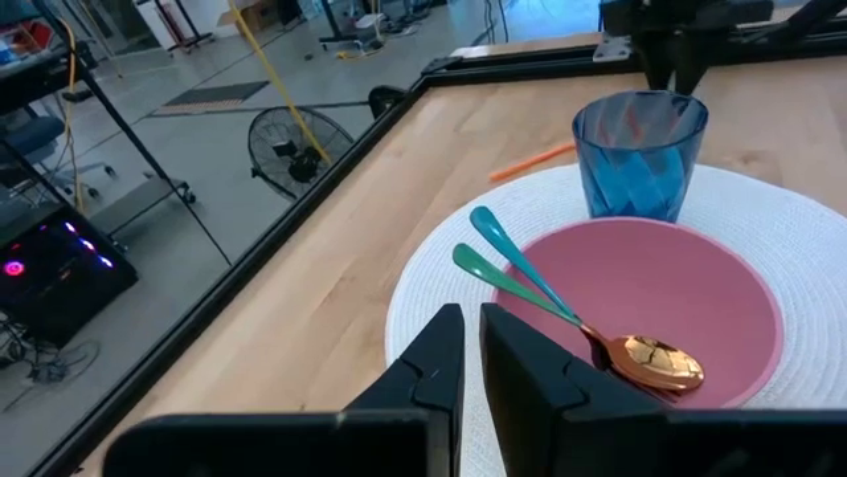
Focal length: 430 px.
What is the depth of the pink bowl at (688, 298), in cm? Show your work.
Real size ~ 13.5 cm
Opposite edges: (594, 222), (760, 386)
Size in the image = sqrt((760 - 594)**2 + (386 - 222)**2) = 233 px
Distance = focal length * real size / size in the image = 430 * 13.5 / 233 = 24.9 cm
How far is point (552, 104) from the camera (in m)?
0.597
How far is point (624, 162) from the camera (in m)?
0.291
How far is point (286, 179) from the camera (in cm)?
204.7
